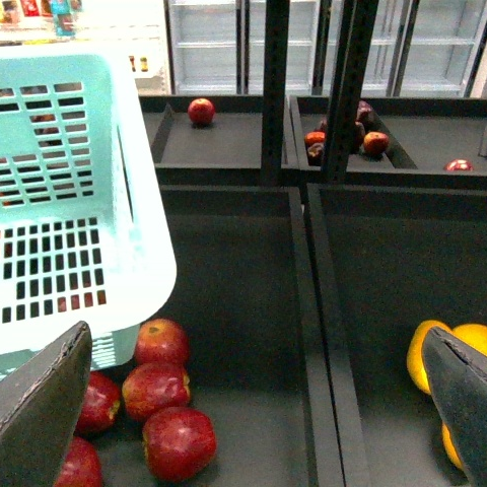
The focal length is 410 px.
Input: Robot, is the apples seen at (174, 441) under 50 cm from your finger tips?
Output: yes
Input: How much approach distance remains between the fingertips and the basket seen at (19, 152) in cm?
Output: 32.3 cm
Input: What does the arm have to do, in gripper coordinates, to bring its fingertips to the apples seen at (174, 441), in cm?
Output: 6.2 cm left, 32.7 cm down, 19.4 cm forward
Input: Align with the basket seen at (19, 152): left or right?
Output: left
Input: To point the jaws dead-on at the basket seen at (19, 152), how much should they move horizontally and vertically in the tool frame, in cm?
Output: 21.5 cm left, 5.0 cm down
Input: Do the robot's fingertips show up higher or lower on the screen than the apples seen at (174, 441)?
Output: higher
